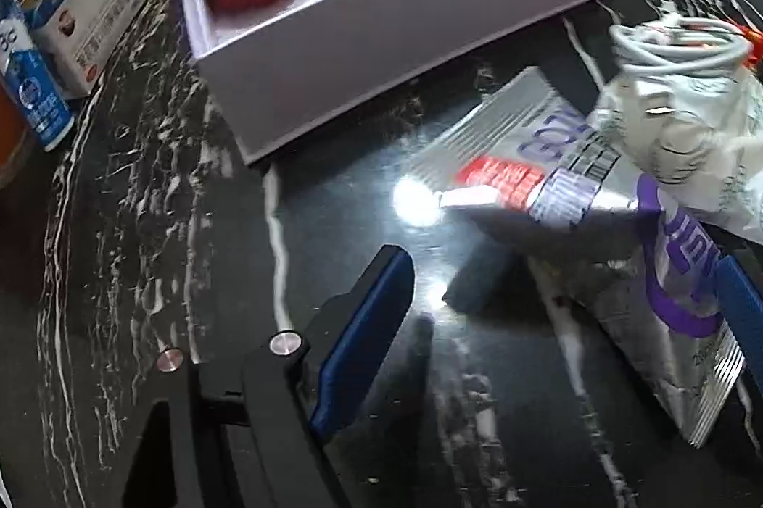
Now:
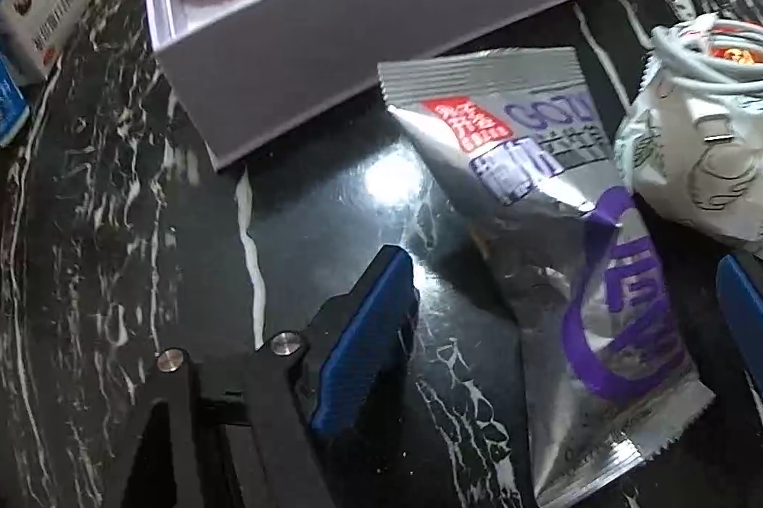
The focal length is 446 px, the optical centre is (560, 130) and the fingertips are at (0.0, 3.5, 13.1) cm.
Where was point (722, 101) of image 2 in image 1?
[667, 82]
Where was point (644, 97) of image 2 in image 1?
[609, 87]
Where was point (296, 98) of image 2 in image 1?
[319, 101]
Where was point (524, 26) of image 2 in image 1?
[519, 36]
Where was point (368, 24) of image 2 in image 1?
[379, 37]
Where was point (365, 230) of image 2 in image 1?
[383, 214]
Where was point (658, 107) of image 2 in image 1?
[619, 95]
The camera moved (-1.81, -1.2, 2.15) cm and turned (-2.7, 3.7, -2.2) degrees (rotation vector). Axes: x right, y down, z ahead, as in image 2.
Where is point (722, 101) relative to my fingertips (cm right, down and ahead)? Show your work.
In image 1: (667, 82)
Lens distortion: small
With the camera's turn undone = (667, 82) rotated by (2.7, -3.7, 2.2) degrees = (640, 65)
Disparity in x = 640 - 722 = -82 px
Pixels from centre = 640 - 560 = 80 px
Depth = (focal length * move right - pixels from centre * move ahead) / disparity = (446 * (-1.81) - 80 * 2.15) / (-82) = (-807.26 - 172) / (-82) = -979.26 / (-82) = 11.9 cm
Right of the camera: about 4.5 cm
Down from the camera: about -0.8 cm
From the fingertips = (right, down, depth) - fingertips = (4.5, -0.8, 11.9) - (0.0, 3.5, 13.1) = (4.5, -4.3, -1.2) cm
Between the fingers? no
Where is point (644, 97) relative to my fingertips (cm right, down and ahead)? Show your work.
In image 1: (609, 87)
Lens distortion: small
With the camera's turn undone = (609, 87) rotated by (2.7, -3.7, 2.2) degrees = (582, 67)
Disparity in x = 582 - 644 = -62 px
Pixels from centre = 582 - 560 = 22 px
Depth = (focal length * move right - pixels from centre * move ahead) / disparity = (446 * (-1.81) - 22 * 2.15) / (-62) = (-807.26 - 47.3) / (-62) = -854.56 / (-62) = 13.8 cm
Right of the camera = (x - centre x) * depth / focal length = (644 - 560) * 13.8 / 446 = 2.6 cm
Down from the camera = (y - centre y) * depth / focal length = (97 - 130) * 13.8 / 446 = -1.0 cm
From the fingertips = (right, down, depth) - fingertips = (2.6, -1.0, 13.8) - (0.0, 3.5, 13.1) = (2.6, -4.5, 0.7) cm
Between the fingers? no
